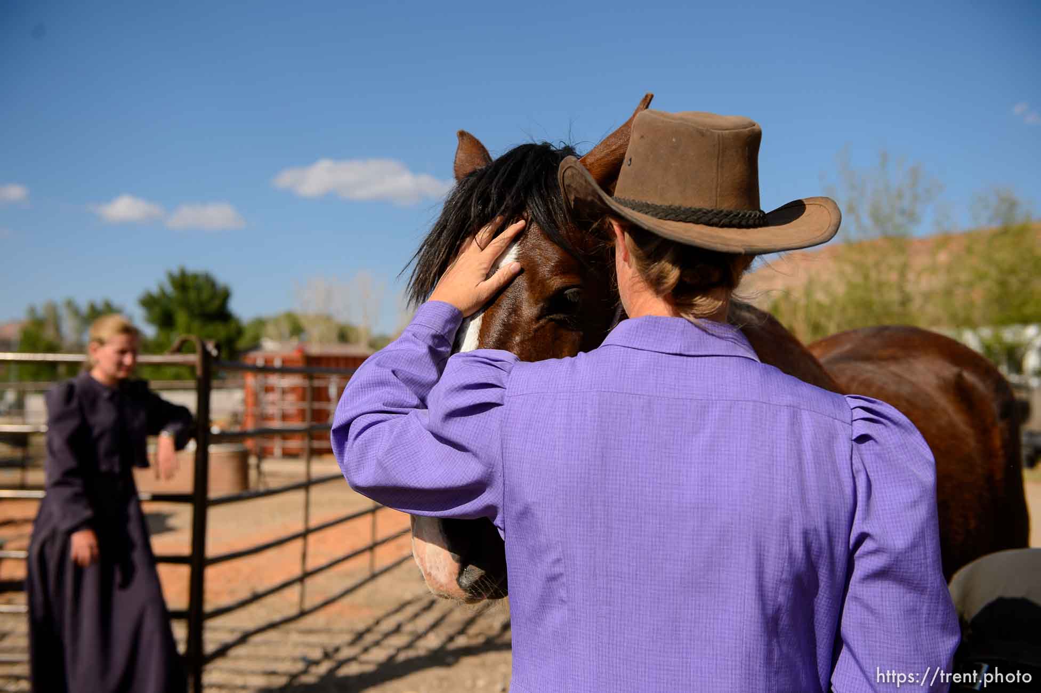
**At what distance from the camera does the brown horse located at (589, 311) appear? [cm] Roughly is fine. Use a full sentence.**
In this image, the depth of the brown horse located at (589, 311) is roughly 163 centimeters.

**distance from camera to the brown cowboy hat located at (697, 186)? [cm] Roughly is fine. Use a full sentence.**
In this image, the depth of the brown cowboy hat located at (697, 186) is roughly 115 centimeters.

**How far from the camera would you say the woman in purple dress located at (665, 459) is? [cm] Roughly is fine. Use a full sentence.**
The camera is separated from the woman in purple dress located at (665, 459) by 105 centimeters.

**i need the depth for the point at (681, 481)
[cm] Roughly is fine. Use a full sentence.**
The point at (681, 481) lies at roughly 104 centimeters from the camera.

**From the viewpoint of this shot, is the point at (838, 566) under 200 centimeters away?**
Yes

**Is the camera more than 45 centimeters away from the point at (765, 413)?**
Yes

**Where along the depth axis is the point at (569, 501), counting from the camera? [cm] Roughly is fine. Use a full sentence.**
The distance from the camera to the point at (569, 501) is 107 centimeters.

